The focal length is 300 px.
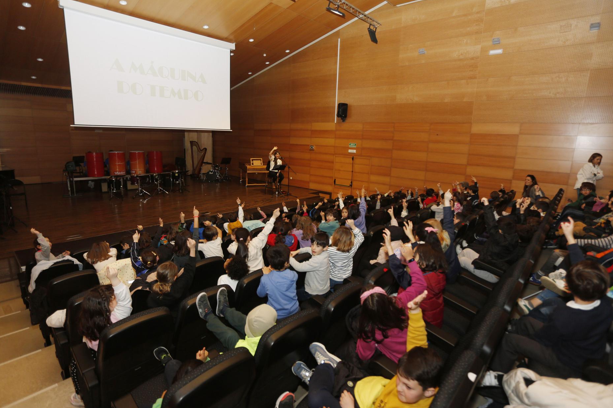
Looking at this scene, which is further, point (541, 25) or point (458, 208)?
point (541, 25)

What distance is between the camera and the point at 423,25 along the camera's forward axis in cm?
887

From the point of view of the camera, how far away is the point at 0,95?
10.4m

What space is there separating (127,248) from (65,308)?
1.30 m

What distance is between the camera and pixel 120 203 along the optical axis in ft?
28.0

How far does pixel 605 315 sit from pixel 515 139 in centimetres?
732

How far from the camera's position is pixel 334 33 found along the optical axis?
35.2ft

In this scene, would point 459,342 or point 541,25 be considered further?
point 541,25

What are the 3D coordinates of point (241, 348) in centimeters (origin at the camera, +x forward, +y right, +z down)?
(140, -30, 68)

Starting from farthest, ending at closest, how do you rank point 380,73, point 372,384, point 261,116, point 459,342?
1. point 261,116
2. point 380,73
3. point 459,342
4. point 372,384

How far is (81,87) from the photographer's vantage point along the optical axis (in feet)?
18.9

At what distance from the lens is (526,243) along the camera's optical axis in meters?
3.92

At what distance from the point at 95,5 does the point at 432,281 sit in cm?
777

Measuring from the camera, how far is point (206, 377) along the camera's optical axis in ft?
4.08

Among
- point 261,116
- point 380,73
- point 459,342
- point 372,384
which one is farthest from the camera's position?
point 261,116

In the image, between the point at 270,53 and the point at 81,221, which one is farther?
the point at 270,53

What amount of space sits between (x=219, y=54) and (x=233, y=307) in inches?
303

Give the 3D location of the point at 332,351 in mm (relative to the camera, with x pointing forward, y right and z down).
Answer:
(2311, 198, 1133)

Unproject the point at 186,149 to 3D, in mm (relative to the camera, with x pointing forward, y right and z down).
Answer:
(15217, -6085, -2757)

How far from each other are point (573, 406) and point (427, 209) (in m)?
3.98

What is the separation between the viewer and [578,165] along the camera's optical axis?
7.16 meters

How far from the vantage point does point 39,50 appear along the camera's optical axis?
310 inches

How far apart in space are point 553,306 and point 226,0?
8.14 meters
